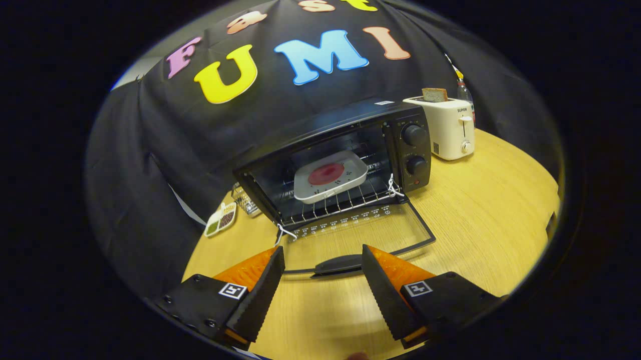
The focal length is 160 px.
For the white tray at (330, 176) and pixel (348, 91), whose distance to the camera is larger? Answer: pixel (348, 91)
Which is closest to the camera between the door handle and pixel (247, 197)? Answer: door handle
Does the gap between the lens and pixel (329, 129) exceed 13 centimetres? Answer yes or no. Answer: yes
